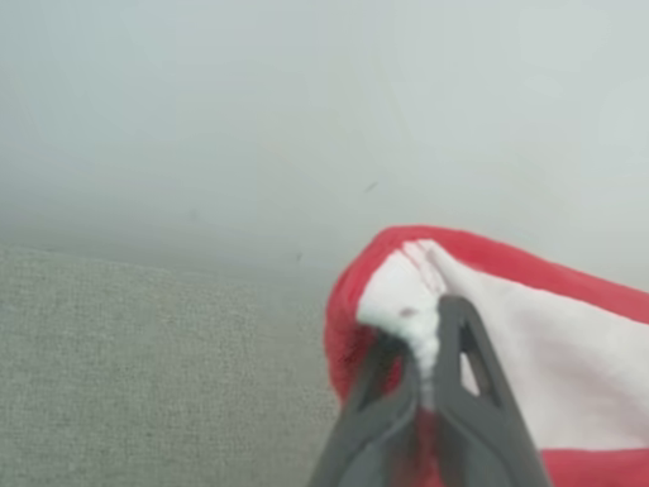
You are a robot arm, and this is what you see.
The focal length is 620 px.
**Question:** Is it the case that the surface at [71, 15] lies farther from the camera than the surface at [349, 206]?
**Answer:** no

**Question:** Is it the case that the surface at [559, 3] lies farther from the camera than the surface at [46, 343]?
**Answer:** yes

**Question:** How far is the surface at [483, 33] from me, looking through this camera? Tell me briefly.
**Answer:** The z-distance from the camera to the surface at [483, 33] is 0.433 m.

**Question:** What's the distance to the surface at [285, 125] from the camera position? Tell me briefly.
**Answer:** The surface at [285, 125] appears at a camera distance of 0.452 m.

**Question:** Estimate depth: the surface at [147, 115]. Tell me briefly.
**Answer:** The z-distance from the camera to the surface at [147, 115] is 0.430 m.

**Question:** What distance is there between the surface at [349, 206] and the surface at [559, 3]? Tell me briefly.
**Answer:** The surface at [559, 3] lies at a distance from the surface at [349, 206] of about 0.216 m.

